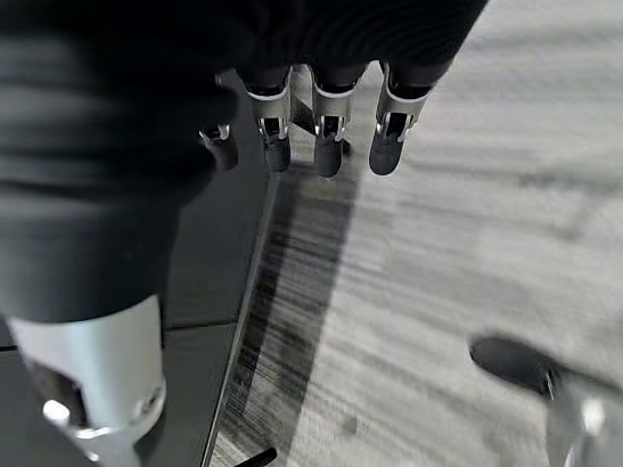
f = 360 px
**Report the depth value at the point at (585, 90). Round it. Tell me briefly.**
Its depth is about 0.55 meters.

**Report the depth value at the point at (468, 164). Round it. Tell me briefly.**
Its depth is about 0.61 meters.

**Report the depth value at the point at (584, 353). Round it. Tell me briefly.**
Its depth is about 0.49 meters.

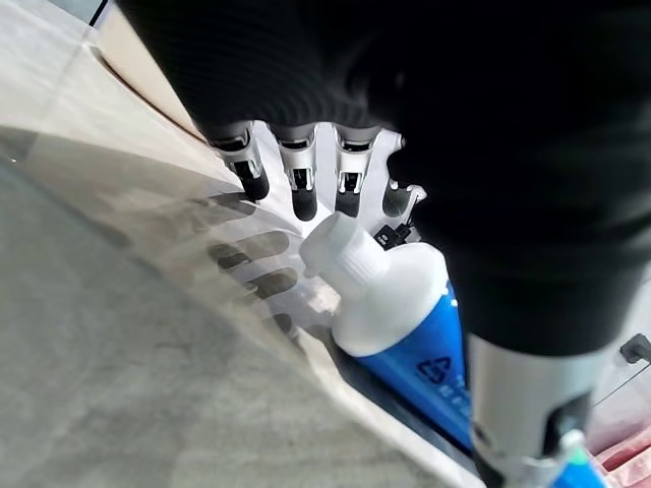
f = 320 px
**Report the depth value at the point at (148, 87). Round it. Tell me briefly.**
Its depth is about 0.20 meters.

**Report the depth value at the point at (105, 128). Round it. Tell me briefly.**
Its depth is about 0.14 meters.

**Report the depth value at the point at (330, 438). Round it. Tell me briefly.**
Its depth is about 0.09 meters.

